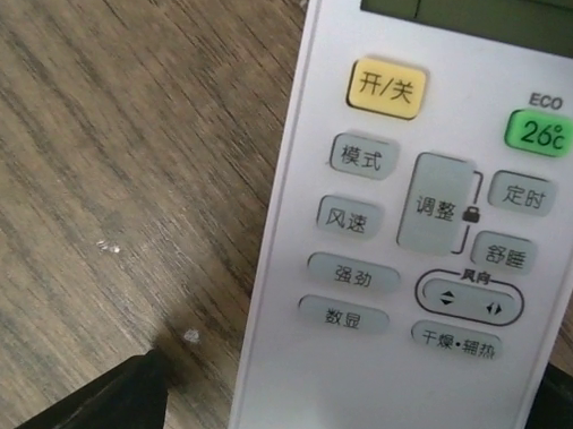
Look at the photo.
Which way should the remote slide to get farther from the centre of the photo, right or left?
right

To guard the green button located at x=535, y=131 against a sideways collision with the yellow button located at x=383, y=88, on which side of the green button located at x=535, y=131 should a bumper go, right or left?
left

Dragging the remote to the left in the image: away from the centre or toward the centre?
toward the centre

